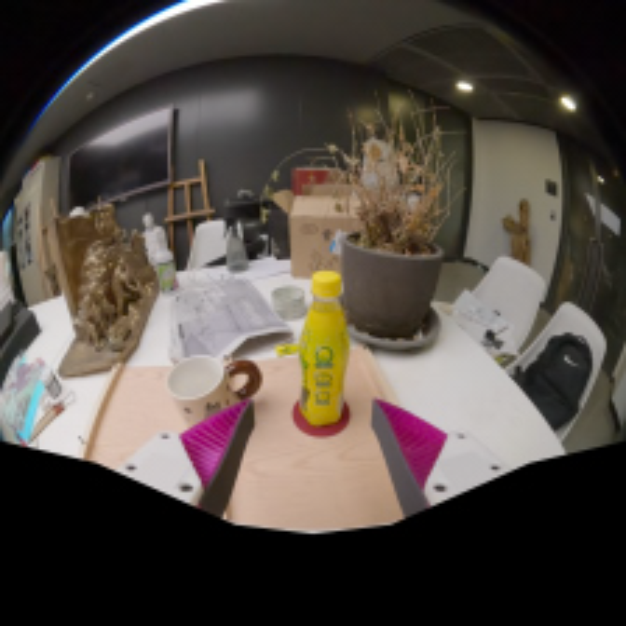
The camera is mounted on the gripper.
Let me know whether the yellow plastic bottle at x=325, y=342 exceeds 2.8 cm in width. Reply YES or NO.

YES

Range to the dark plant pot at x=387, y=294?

The dark plant pot at x=387, y=294 sits about 45.3 cm away.

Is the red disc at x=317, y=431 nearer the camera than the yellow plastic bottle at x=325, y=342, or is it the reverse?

Looks like the yellow plastic bottle.

